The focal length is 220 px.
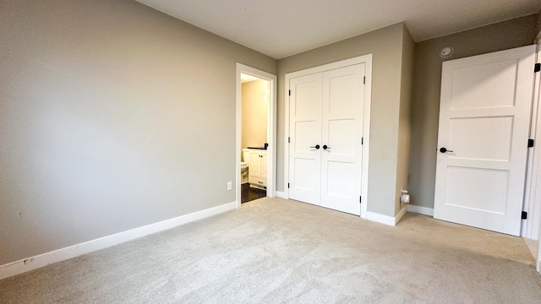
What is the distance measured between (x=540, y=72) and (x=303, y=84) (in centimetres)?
264

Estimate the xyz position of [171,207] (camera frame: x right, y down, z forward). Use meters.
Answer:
(-1.19, 0.66, 2.57)

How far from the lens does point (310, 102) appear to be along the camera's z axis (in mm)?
3420

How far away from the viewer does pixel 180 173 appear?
8.65 ft

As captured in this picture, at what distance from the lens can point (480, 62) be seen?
2568mm

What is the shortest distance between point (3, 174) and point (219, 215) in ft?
6.55

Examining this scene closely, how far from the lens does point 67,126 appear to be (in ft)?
6.08

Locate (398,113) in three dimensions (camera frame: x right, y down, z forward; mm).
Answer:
(1556, -467, 2613)

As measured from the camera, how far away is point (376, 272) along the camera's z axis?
1.72 metres

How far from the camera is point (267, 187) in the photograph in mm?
4008

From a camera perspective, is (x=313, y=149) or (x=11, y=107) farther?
(x=313, y=149)

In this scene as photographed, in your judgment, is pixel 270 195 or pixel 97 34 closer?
pixel 97 34

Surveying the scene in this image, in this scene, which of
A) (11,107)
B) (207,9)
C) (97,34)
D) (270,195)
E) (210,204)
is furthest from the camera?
(270,195)

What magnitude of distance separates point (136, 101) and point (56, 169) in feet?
2.93

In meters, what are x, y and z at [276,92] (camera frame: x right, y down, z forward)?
(0.11, -1.06, 3.83)

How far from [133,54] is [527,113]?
422 centimetres

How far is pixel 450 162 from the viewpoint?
110 inches

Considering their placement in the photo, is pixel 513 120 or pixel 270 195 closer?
pixel 513 120

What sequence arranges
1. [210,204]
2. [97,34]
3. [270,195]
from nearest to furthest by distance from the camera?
1. [97,34]
2. [210,204]
3. [270,195]

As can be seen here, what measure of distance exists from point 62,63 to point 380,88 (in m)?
3.28

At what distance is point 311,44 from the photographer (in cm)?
317

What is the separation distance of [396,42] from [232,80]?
7.01 feet

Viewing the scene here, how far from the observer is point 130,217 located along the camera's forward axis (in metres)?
2.26
